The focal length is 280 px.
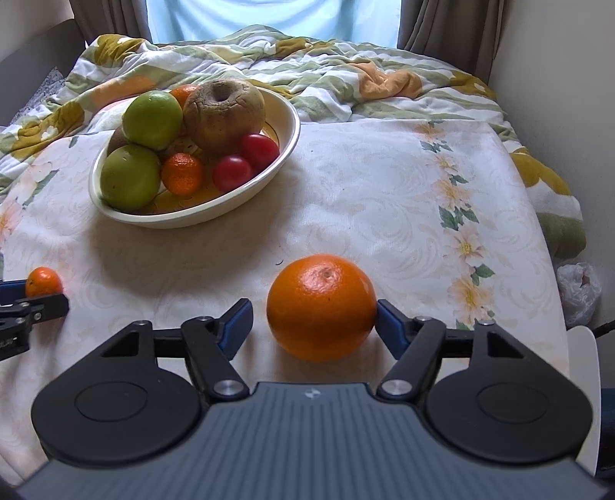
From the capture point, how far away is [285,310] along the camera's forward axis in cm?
11.6

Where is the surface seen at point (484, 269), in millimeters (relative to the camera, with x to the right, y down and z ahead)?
(128, 24, 183)

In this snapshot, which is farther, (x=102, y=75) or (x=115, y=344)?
(x=102, y=75)

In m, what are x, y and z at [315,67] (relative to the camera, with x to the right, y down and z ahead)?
(0.015, -0.520, 0.777)

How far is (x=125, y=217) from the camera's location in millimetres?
166

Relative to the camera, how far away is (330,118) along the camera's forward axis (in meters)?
0.56

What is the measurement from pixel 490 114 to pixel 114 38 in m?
1.36

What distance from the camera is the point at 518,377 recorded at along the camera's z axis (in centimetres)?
5.0

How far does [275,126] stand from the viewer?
0.26 m

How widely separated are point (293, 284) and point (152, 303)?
111 millimetres

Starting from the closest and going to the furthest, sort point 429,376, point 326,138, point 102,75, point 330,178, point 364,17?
point 429,376, point 330,178, point 326,138, point 102,75, point 364,17

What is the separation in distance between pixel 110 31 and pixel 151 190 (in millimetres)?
1529

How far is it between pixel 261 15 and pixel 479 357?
1.54 m

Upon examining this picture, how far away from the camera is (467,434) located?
3.8 cm

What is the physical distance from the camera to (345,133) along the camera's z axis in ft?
0.91

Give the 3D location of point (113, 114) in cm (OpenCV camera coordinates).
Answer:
(-54.0, -33.4, 59.5)

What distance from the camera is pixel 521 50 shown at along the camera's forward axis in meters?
0.65

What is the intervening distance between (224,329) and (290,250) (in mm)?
99

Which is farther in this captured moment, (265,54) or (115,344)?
(265,54)

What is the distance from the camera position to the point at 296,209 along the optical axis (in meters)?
0.21

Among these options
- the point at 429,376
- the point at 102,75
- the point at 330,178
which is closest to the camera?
the point at 429,376

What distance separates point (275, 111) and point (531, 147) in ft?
2.99
